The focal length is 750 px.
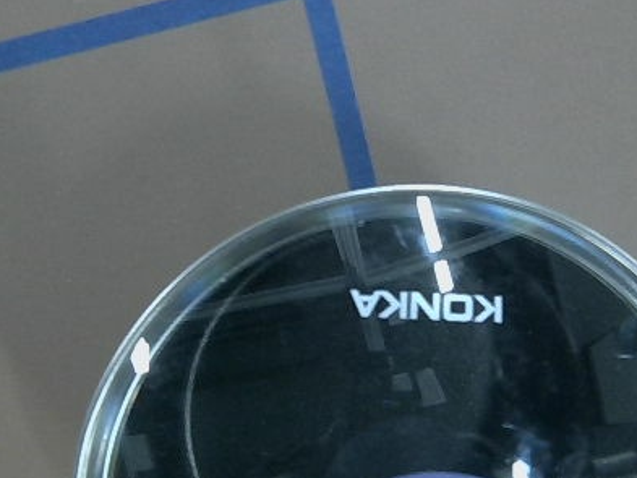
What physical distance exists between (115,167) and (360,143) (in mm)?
89

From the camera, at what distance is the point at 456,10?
274 mm

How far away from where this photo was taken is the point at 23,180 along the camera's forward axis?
28.0 cm

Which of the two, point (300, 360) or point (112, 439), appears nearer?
point (112, 439)

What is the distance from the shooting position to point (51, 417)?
28.5 centimetres

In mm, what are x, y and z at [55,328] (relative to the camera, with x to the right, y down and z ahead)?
(-97, 33, 283)

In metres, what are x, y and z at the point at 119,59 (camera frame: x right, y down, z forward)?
(-0.071, -0.064, 0.276)

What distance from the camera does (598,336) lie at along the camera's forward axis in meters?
0.236

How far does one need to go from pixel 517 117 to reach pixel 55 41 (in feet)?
0.550

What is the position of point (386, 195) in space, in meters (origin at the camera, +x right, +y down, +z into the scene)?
(0.020, -0.013, 0.221)

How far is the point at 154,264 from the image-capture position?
11.07 inches

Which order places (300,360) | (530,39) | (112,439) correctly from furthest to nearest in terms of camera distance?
(530,39) → (300,360) → (112,439)

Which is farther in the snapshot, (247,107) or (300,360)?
(247,107)

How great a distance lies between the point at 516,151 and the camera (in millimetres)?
276

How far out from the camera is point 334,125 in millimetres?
277

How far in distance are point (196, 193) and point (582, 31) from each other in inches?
5.99

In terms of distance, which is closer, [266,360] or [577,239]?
[577,239]

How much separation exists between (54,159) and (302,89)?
93mm

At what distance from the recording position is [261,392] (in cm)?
24.7

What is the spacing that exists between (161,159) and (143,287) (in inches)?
1.87

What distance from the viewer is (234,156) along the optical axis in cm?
27.8

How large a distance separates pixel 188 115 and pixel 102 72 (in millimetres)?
34

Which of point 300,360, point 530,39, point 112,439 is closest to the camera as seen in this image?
point 112,439
